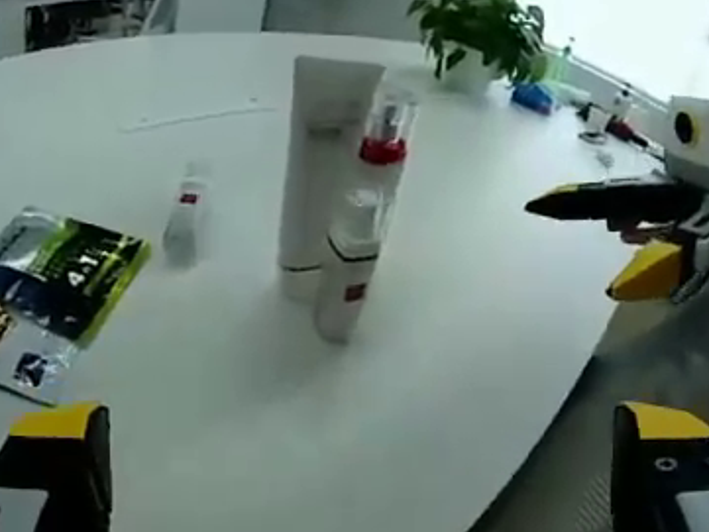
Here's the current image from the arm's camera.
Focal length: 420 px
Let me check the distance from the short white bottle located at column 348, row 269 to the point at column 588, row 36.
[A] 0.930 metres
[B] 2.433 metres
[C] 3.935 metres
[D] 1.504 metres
[B] 2.433 metres
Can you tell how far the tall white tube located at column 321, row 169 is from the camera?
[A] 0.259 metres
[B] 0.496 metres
[A] 0.259 metres
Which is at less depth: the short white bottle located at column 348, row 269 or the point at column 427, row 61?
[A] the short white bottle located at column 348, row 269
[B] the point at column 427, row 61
[A] the short white bottle located at column 348, row 269
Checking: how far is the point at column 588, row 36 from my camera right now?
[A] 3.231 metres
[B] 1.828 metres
[B] 1.828 metres
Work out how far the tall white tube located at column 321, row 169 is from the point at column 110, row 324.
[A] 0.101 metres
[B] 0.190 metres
[B] 0.190 metres
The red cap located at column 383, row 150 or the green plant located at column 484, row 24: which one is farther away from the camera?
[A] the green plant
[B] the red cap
[A] the green plant
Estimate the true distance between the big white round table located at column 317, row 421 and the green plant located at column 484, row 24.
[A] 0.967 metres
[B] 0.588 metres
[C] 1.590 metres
[A] 0.967 metres
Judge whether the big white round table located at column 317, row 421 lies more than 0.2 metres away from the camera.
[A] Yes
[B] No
[A] Yes
